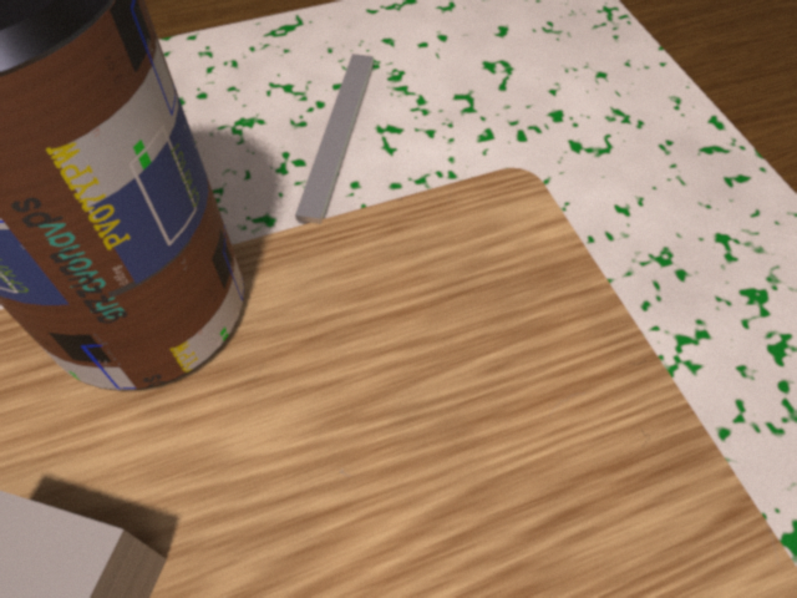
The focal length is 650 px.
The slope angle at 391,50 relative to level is 0°.
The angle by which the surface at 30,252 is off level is 90°.
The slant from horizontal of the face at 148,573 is 90°.
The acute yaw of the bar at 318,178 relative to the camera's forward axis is 11°.
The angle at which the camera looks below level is 57°.
